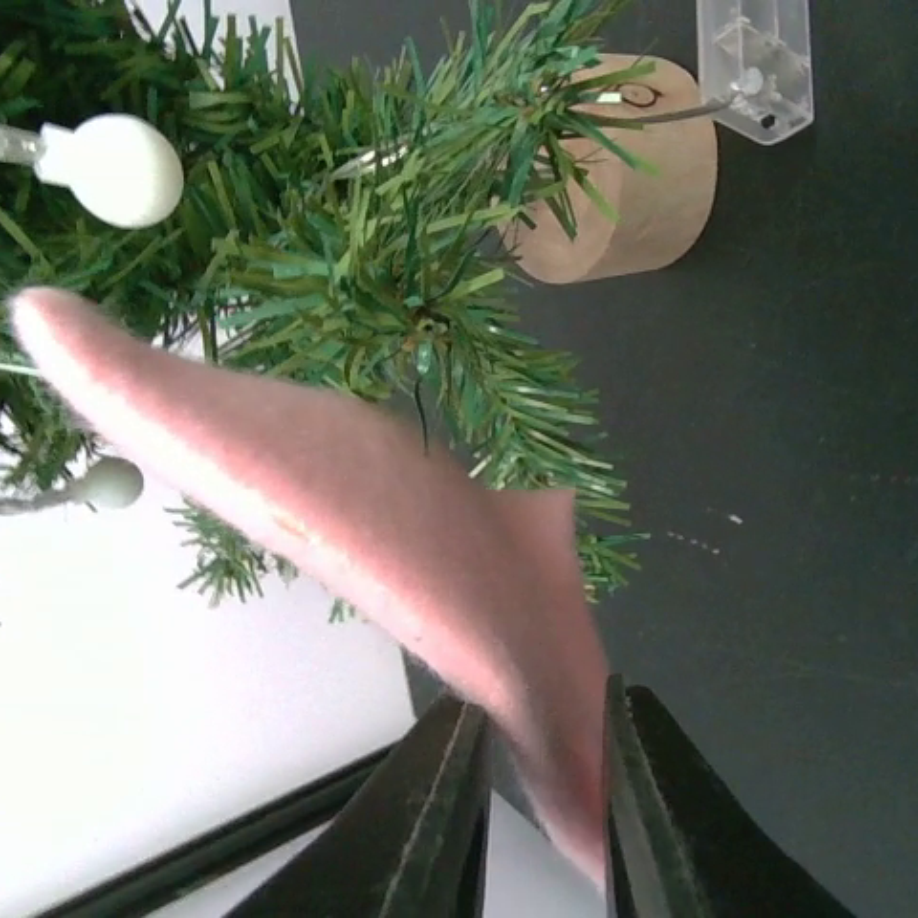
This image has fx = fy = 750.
Wrist image vertical direction from the gripper's centerline for the white bead located at <123, 171>: up
forward distance from the fingertips along the tool axis to the white bead located at <123, 171>: 4.1 cm
jaw alignment to the pink felt bow located at <461, 568>: left 1.1 cm; up 2.0 cm
left/right shift for the white bead located at <123, 171>: left 6.2 cm
gripper approach distance the pink felt bow located at <461, 568>: 0.5 cm
